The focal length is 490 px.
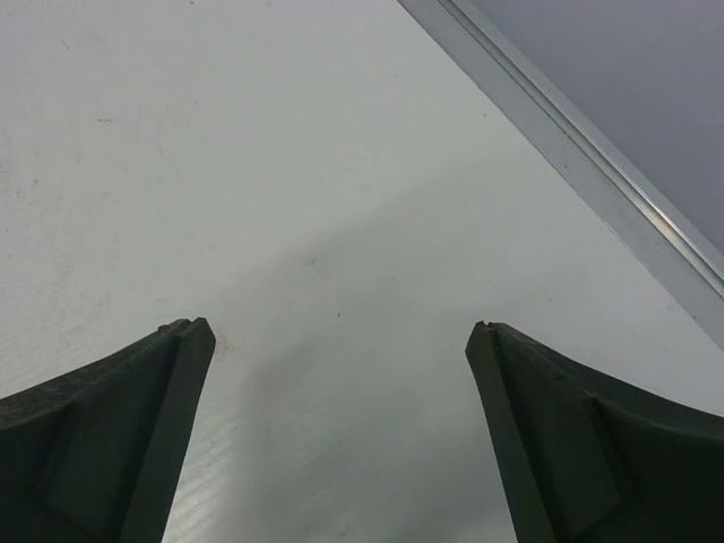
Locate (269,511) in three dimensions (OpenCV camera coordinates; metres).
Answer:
(-0.034, 0.089, 0.181)

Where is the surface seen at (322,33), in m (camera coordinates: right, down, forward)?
(-0.023, -0.140, 0.287)

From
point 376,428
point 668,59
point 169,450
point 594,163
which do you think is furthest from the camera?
point 594,163

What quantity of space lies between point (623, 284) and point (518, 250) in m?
0.050

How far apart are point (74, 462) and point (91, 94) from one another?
0.245m

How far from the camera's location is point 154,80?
0.878 feet

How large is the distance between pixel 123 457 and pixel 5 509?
0.110 ft

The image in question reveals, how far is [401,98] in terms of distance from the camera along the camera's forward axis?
0.268 m

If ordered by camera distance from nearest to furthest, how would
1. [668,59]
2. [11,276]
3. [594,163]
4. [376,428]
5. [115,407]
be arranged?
[115,407] < [376,428] < [11,276] < [668,59] < [594,163]

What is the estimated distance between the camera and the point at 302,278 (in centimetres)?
22.1

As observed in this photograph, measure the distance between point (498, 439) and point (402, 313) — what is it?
9.0 cm

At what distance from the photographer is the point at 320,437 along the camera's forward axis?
193mm

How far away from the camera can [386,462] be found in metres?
0.190

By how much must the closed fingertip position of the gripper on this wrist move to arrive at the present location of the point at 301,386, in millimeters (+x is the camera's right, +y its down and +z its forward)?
(-18, 29, 52)

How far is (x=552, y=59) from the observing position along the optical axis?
29.7 centimetres

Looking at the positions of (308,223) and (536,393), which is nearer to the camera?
(536,393)

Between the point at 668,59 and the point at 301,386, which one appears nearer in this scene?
the point at 301,386

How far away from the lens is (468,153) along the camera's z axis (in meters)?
0.254

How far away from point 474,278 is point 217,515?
5.63 inches

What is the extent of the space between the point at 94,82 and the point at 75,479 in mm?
254

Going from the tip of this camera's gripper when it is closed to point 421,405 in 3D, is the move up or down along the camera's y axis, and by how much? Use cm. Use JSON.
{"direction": "down", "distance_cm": 3.6}

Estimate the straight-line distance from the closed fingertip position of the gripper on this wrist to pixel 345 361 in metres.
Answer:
0.060

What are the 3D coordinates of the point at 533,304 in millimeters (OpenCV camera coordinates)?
(76, 15, 220)

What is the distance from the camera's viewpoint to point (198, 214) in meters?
0.233

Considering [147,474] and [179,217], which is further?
[179,217]

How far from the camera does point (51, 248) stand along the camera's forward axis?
0.732 feet

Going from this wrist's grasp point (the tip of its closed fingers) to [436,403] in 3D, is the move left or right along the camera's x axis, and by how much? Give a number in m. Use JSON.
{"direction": "right", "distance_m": 0.037}
